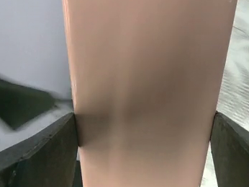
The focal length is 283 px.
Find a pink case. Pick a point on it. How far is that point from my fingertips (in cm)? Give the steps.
Where the fingertips would meet: pixel (142, 120), depth ≈ 14.9 cm
Pink case: pixel (150, 73), depth ≈ 12.3 cm
Forward = object depth − fingertip depth = 12.3 − 14.9 = -2.6 cm
Right of the fingertips ≈ 0.4 cm
Down from the fingertips ≈ -2.4 cm
Total distance = √(forward² + right² + down²) = √((-2.6)² + 0.4² + (-2.4)²) = 3.6 cm
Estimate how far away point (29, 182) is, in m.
0.085
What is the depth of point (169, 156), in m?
0.143
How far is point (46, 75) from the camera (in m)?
0.762
